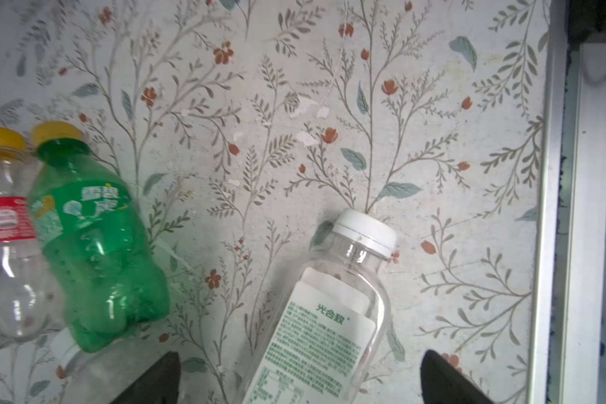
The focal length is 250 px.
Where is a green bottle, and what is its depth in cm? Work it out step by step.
Location: (91, 236)
Opposite edges: (42, 123), (127, 328)
Apparent size = √((127 - 42)² + (328 - 123)²) = 222 px
Actual size ≈ 15.4 cm
Distance from the camera = focal length × actual size / apparent size = 250 × 15.4 / 222 = 17.3 cm
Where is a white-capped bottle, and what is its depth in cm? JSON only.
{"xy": [317, 348], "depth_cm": 15.3}
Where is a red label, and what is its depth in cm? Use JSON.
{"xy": [9, 227], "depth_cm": 17.6}
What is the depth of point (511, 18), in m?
0.185
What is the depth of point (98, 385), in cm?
15.4
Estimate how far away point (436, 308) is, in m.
0.182
